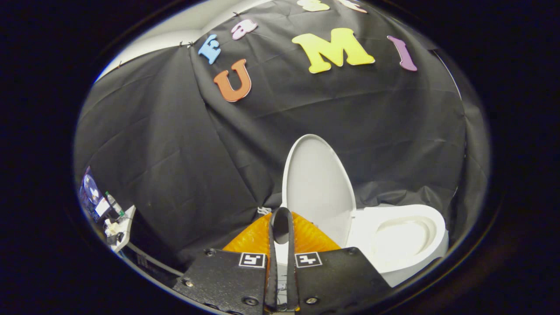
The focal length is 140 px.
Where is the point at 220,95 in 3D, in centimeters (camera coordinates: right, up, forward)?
(-46.8, 54.4, 86.0)

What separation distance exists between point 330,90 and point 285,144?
0.534 metres

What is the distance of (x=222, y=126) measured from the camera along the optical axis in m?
0.991

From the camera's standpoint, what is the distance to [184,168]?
81.3 cm

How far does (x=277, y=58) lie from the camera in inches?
25.17

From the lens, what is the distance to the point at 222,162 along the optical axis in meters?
1.042

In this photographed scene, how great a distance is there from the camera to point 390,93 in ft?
1.817

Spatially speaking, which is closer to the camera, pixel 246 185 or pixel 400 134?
pixel 400 134

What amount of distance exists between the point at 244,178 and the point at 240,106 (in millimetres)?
717

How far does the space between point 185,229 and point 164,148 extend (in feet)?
2.461

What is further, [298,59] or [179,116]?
[179,116]

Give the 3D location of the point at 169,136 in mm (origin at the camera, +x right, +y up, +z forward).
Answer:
(-771, 175, 694)

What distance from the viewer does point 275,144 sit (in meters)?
1.042

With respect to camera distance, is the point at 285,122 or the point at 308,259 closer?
the point at 308,259

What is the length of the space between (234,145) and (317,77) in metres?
0.827

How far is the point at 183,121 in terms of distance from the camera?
754 millimetres

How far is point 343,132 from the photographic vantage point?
82.7 centimetres
